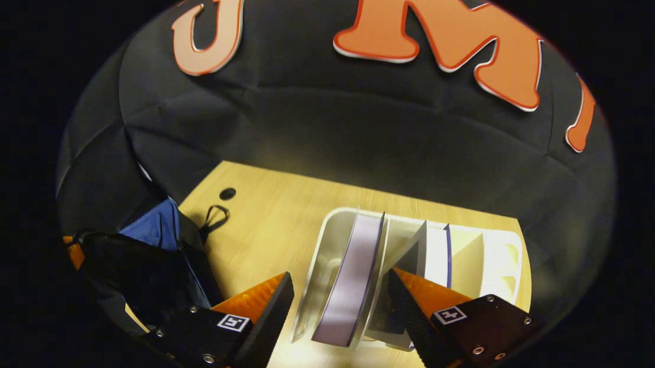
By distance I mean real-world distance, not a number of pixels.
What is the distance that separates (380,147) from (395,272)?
0.308 meters

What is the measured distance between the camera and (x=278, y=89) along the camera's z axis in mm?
320

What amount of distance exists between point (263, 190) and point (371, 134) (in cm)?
35.7

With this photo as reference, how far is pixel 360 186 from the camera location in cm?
53.0

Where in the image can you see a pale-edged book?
(352, 281)

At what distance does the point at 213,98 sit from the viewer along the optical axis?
375 millimetres

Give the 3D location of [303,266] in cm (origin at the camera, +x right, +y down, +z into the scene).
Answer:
(-5.2, 20.0, 36.7)

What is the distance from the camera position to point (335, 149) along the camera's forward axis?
42.8 centimetres

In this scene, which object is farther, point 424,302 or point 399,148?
point 399,148

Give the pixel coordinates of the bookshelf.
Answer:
(325, 251)

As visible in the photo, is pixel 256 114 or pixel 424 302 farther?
pixel 256 114

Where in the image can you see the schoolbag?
(156, 228)

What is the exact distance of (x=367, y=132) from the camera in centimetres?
36.1

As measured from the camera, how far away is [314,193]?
53.0 cm

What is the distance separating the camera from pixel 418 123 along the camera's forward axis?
1.000 ft

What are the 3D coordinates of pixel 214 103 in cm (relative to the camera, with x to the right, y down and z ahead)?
(-29.4, -24.3, 38.8)

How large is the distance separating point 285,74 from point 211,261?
48.6 centimetres

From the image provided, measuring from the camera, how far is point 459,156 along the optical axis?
327mm

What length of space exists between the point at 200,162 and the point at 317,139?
53.7cm

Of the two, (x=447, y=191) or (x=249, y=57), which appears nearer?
(x=249, y=57)
